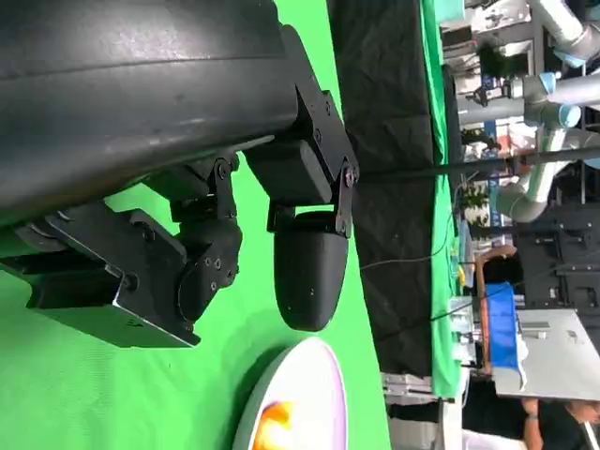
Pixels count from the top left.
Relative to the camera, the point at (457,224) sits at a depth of 128.3 centimetres.
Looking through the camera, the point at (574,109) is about 128.7 centimetres away.
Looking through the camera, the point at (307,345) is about 31.9 centimetres away.
